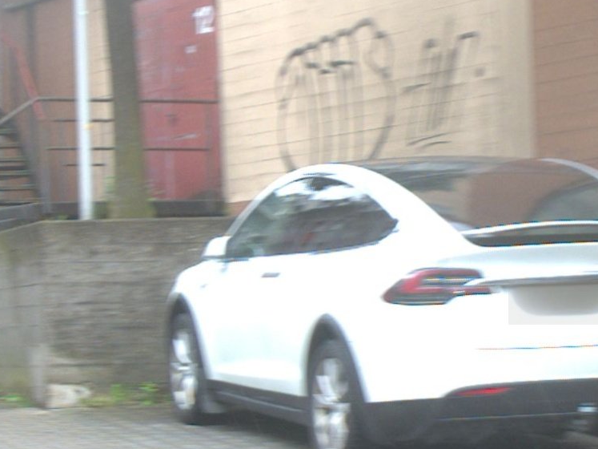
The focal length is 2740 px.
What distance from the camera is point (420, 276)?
14325mm

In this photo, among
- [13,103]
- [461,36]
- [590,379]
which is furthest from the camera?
[13,103]

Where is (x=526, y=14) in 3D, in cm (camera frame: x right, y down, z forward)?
(215, -197, 2628)

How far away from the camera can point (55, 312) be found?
62.9 feet

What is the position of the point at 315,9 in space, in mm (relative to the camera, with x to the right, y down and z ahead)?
(177, -2307, 29839)

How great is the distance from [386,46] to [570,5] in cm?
335

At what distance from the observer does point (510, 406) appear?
1398cm

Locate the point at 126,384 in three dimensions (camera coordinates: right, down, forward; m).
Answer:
(-1.20, 1.10, 19.02)

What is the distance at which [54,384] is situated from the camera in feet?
63.0

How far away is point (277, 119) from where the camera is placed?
30667 millimetres

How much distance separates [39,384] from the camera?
19.7 metres

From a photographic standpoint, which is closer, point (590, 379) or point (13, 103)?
point (590, 379)

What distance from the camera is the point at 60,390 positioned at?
753 inches

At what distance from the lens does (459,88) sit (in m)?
27.4

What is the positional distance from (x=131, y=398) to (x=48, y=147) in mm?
17583

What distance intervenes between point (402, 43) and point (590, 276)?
1435 centimetres

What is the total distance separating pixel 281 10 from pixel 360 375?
16.1 meters

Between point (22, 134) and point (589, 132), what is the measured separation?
460 inches

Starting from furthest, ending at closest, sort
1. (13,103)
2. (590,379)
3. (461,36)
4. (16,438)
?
(13,103) → (461,36) → (16,438) → (590,379)

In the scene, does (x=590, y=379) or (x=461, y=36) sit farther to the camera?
(x=461, y=36)

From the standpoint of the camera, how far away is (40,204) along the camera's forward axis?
36.5 meters

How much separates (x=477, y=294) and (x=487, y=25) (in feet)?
42.6
